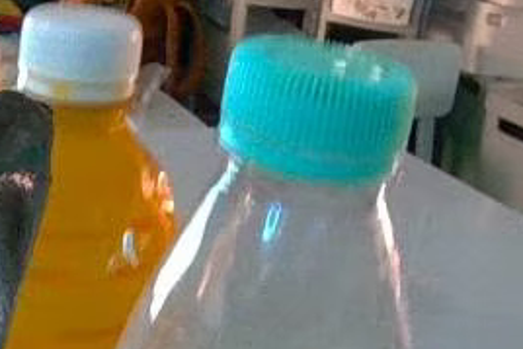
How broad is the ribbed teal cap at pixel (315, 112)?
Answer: 2.9 cm
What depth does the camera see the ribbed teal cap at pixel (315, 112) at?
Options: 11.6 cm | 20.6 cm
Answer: 11.6 cm
